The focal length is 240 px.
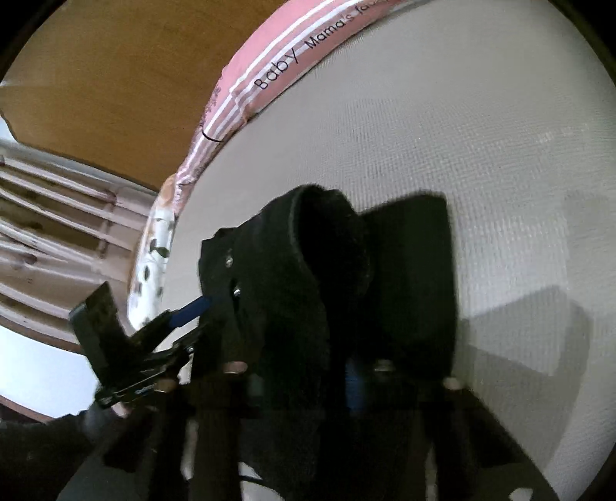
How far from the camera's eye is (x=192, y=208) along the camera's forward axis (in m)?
0.56

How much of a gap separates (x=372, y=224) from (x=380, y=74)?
15.6cm

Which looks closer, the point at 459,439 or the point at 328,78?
the point at 459,439

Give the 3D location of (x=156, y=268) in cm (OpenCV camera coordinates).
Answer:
(-48.9, 2.0, 67.5)

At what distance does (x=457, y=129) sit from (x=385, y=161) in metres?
0.05

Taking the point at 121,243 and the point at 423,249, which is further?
the point at 121,243

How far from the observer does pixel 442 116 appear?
11.3cm

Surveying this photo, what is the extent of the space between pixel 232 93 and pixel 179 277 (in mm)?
396

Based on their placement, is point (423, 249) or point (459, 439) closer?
point (459, 439)

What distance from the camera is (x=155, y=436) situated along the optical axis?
47 millimetres

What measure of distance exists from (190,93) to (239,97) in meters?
0.33

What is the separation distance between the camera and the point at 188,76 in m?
0.43

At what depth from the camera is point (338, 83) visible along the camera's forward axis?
0.21m

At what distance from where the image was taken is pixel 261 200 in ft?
0.84

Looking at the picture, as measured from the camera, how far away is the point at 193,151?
1.637ft

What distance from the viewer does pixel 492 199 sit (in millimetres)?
85

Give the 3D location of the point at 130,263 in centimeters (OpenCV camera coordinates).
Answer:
(-93.0, 0.6, 102.0)
